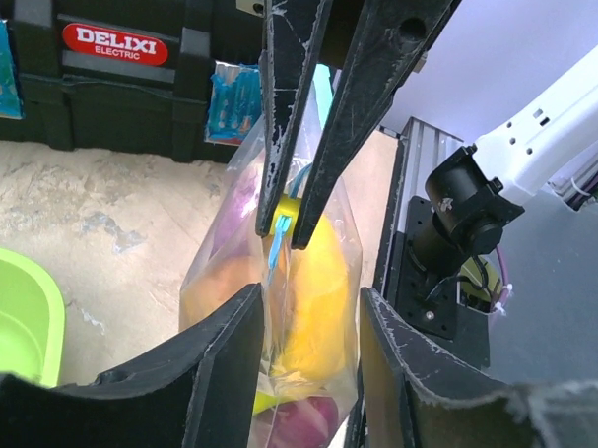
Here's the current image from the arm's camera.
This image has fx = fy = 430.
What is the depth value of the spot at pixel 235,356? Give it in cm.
10.2 cm
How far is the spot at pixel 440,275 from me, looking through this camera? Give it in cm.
46.8 cm
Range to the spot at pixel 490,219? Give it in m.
0.388 m
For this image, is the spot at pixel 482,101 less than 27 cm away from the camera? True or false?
False
